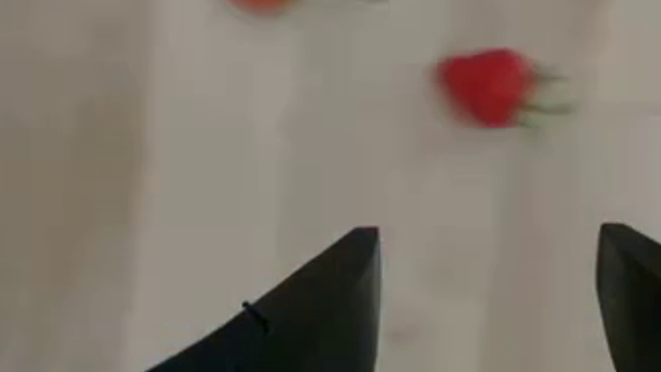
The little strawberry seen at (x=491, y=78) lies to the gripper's right.
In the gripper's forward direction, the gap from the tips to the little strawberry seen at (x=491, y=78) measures 14.3 cm.
